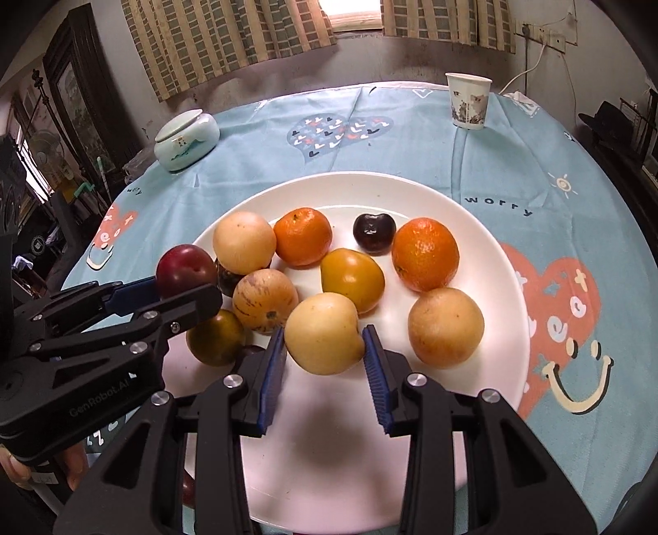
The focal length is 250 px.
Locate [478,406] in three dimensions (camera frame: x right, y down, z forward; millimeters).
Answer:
(48, 43, 60)

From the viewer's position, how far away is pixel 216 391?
0.068 m

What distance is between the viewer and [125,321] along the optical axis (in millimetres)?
211

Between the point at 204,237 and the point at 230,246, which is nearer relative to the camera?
the point at 230,246

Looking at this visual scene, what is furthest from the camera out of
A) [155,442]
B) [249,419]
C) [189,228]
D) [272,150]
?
[272,150]

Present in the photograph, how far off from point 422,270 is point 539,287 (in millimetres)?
112

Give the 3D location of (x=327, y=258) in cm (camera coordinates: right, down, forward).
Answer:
(0.1, -0.7, 15.7)

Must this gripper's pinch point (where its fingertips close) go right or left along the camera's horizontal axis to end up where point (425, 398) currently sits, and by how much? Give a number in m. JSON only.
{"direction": "right", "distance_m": 0.030}

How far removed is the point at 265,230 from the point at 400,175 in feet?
0.546

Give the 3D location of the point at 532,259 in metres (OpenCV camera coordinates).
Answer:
(0.171, -0.008, 0.158)

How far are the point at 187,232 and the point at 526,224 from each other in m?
0.364

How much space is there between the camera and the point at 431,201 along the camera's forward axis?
177mm

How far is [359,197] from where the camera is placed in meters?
0.208

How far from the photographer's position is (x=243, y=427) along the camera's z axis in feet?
0.206

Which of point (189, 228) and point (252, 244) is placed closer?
point (252, 244)

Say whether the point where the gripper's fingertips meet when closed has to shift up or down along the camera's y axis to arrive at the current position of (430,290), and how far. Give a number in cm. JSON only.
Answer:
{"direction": "up", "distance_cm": 2.4}

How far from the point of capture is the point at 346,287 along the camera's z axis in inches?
5.75

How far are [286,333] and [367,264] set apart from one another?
0.063 meters

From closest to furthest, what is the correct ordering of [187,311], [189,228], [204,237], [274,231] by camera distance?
1. [187,311]
2. [274,231]
3. [204,237]
4. [189,228]

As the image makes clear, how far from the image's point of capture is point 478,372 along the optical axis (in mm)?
121

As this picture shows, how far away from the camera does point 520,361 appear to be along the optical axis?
9.9cm

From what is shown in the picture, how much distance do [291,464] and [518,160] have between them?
0.382m

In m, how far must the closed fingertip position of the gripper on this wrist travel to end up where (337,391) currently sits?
0.039

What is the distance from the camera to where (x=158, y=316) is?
90 millimetres

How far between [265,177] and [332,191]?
0.422ft

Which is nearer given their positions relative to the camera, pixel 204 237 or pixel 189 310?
pixel 189 310

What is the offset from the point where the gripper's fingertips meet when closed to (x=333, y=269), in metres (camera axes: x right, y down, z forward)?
(0.004, -0.036, 0.022)
